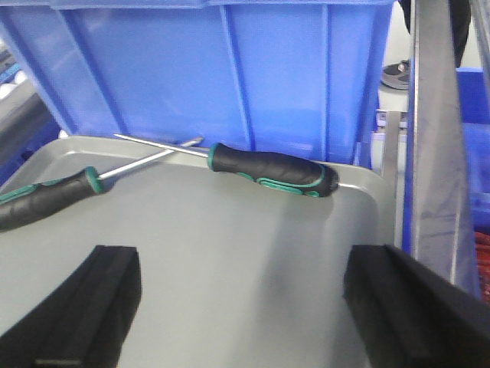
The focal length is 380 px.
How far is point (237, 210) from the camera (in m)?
0.317
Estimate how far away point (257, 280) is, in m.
0.271
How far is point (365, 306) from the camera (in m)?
0.096
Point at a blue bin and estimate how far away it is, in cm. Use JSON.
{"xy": [246, 74], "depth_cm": 28.3}
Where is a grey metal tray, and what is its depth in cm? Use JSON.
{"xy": [243, 260], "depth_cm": 28.4}
